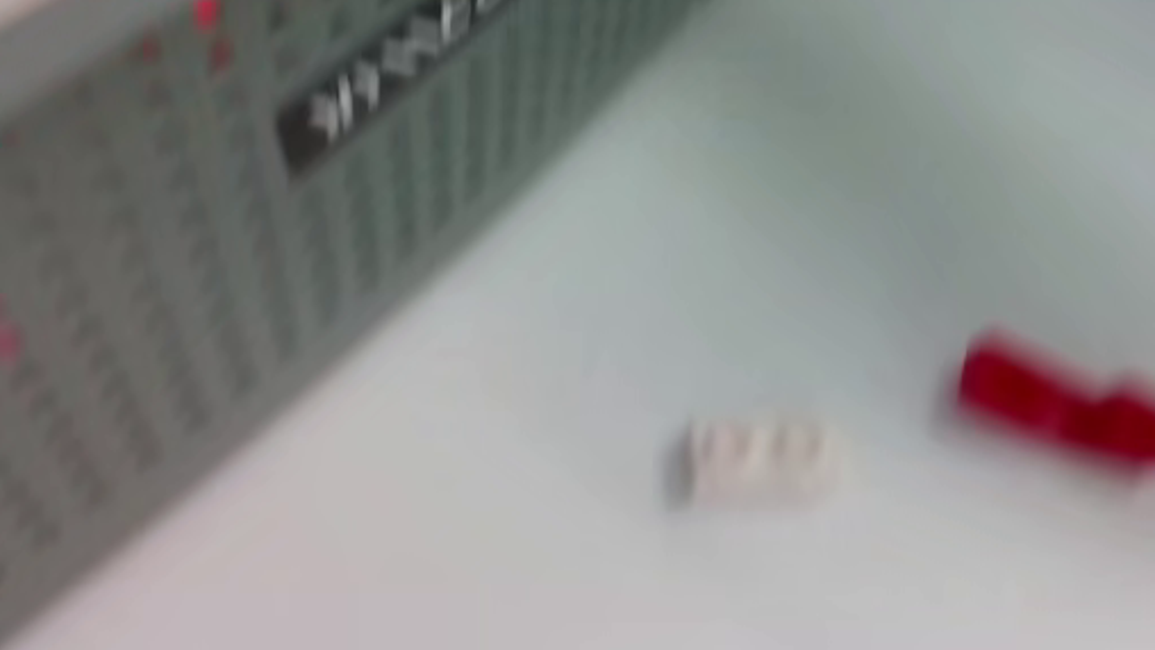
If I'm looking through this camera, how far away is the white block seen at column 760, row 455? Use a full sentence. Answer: The camera's distance to the white block seen at column 760, row 455 comes out to 294mm.
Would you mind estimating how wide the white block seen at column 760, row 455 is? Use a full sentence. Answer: From the image, the width of the white block seen at column 760, row 455 is estimated at 18mm.
